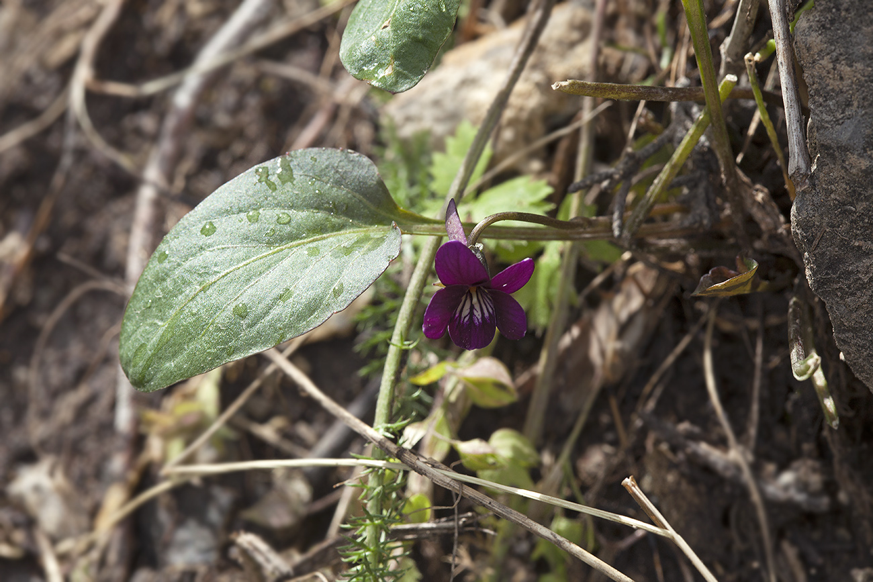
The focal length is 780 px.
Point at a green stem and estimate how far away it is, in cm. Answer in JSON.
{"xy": [673, 166], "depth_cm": 11.1}
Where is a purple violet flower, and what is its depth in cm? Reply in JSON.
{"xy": [473, 295], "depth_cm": 10.3}
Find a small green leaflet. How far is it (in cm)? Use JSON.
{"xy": [259, 264], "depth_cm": 10.6}
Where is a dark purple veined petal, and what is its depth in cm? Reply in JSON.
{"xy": [473, 320], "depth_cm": 10.3}
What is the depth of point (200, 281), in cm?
10.6
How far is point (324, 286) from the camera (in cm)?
10.4
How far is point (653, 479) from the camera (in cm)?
13.5
